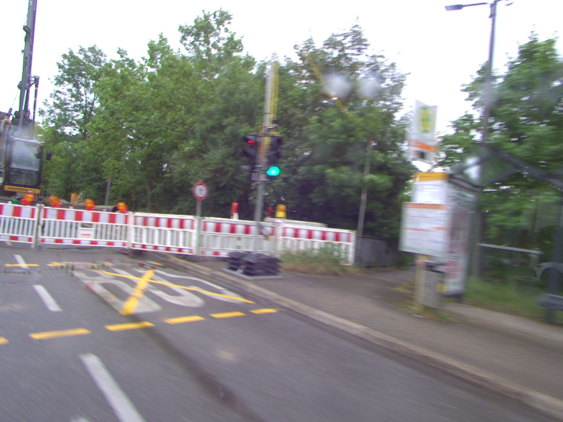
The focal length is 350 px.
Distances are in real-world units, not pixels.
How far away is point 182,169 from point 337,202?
775cm

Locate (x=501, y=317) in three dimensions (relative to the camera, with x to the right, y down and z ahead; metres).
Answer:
(3.95, 1.84, 6.20)

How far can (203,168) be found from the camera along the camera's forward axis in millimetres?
14113

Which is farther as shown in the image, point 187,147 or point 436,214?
point 187,147

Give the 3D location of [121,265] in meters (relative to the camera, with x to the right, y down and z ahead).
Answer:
(-3.70, 1.21, 8.01)

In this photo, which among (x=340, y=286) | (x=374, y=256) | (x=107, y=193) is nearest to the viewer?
(x=340, y=286)

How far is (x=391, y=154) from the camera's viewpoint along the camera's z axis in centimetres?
1191

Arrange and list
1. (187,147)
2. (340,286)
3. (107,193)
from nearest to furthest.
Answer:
(340,286) → (187,147) → (107,193)

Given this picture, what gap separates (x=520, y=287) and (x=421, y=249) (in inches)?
223

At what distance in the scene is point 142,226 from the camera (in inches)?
373

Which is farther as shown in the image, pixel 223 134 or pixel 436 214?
pixel 223 134

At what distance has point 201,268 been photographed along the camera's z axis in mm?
8053

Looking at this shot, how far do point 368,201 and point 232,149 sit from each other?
6.59 metres

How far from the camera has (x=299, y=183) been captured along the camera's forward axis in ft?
42.6

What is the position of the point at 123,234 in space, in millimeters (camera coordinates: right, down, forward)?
(-6073, 880, 13302)

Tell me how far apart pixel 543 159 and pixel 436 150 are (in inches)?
174

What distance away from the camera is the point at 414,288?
8440 mm

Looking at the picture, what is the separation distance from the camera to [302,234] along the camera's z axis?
9.79m

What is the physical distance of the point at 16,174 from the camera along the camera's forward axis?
40.1 ft

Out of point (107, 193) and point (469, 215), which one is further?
point (107, 193)

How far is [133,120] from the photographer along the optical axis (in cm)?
1696

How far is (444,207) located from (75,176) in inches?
1349

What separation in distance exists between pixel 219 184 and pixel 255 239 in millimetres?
8339
